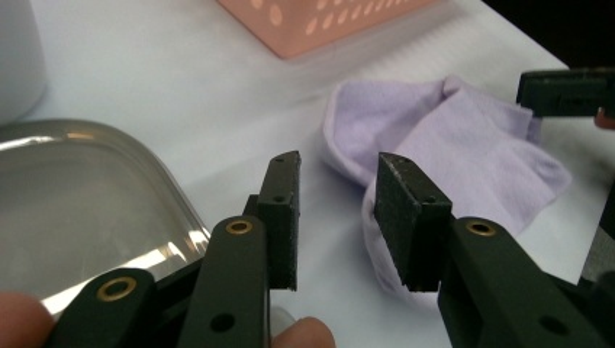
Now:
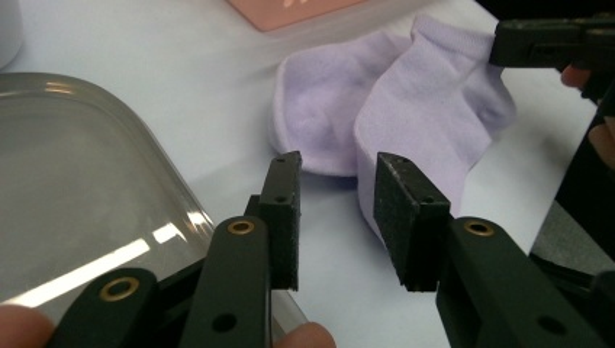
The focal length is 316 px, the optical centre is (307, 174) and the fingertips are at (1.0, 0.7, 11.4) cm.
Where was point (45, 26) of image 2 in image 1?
[68, 68]
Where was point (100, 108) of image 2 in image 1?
[120, 152]
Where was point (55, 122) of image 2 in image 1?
[74, 168]
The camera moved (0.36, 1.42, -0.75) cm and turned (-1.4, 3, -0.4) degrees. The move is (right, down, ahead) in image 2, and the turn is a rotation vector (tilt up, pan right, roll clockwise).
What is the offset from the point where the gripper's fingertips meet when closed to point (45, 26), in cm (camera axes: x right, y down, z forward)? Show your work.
Match in image 1: (68, 68)
Lens distortion: small
Corrected for the turn = (68, 68) rotated by (1.4, -3, 0.4) degrees = (39, 53)
Shift in y = 53 − 26 = 27 px
Pixels from centre = 53 − 174 = -121 px
Depth = (focal length × move down − pixels from centre × move ahead) ÷ shift = (316 × 1.42 − (-121) × (-0.75)) ÷ 27 = (448.72 − 90.75) ÷ 27 = 357.97 ÷ 27 = 13.3 cm
Right of the camera = (x − centre x) × depth ÷ focal length = (45 − 307) × 13.3 ÷ 316 = -11.0 cm
Down from the camera = (y − centre y) × depth ÷ focal length = (26 − 174) × 13.3 ÷ 316 = -6.2 cm
From the fingertips = (right, down, depth) − fingertips = (-11.0, -6.2, 13.3) − (1.0, 0.7, 11.4) = (-12.0, -6.9, 1.9) cm
Would the fingertips close on that exact spot? no
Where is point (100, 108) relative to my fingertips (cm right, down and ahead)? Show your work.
Match in image 1: (120, 152)
Lens distortion: small
Corrected for the turn = (120, 152) rotated by (1.4, -3, 0.4) degrees = (97, 142)
Shift in y = 142 − 108 = 34 px
Pixels from centre = 142 − 174 = -32 px
Depth = (focal length × move down − pixels from centre × move ahead) ÷ shift = (316 × 1.42 − (-32) × (-0.75)) ÷ 34 = (448.72 − 24) ÷ 34 = 424.72 ÷ 34 = 12.5 cm
Right of the camera = (x − centre x) × depth ÷ focal length = (100 − 307) × 12.5 ÷ 316 = -8.2 cm
Down from the camera = (y − centre y) × depth ÷ focal length = (108 − 174) × 12.5 ÷ 316 = -2.6 cm
From the fingertips = (right, down, depth) − fingertips = (-8.2, -2.6, 12.5) − (1.0, 0.7, 11.4) = (-9.2, -3.3, 1.1) cm
Would the fingertips close on that exact spot? no
